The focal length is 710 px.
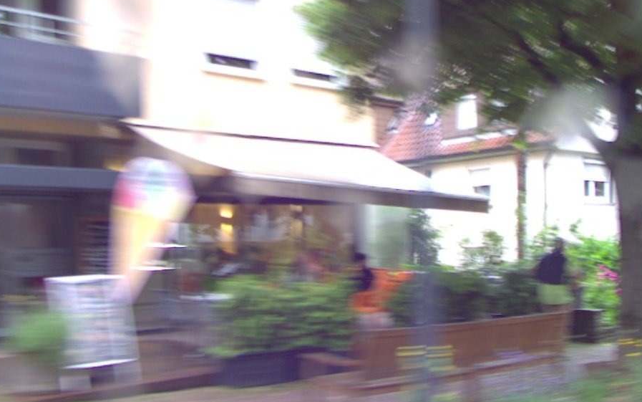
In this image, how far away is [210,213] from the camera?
18.7 m

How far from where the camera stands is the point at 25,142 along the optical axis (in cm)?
1082

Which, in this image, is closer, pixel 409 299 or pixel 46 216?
pixel 409 299

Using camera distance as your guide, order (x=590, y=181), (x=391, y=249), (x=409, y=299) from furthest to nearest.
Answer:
1. (x=590, y=181)
2. (x=391, y=249)
3. (x=409, y=299)

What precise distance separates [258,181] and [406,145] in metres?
19.0

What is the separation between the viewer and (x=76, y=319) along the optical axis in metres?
6.61

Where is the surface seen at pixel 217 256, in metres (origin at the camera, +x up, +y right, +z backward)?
(-1.17, -2.29, -15.52)

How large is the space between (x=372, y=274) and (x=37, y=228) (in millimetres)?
5822

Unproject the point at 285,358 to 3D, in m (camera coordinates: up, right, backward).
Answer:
(-1.72, -0.40, -7.94)

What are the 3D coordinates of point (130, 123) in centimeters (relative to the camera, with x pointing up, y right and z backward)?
(113, -291, -1082)

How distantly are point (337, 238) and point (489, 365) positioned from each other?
8.28 metres

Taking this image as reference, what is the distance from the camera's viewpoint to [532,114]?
10.00 metres

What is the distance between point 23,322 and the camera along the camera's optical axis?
6.52m

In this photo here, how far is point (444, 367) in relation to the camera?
21.2ft

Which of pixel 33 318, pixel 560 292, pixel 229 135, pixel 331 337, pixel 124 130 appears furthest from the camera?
pixel 229 135

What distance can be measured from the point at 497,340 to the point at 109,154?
8.38 meters

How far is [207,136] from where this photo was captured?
11201 millimetres

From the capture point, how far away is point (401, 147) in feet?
89.6

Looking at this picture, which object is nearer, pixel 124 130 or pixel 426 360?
pixel 426 360

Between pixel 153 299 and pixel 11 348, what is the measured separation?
604cm

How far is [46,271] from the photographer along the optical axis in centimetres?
1090

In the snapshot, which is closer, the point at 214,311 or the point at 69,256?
the point at 214,311

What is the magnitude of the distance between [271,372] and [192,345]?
5.62 feet
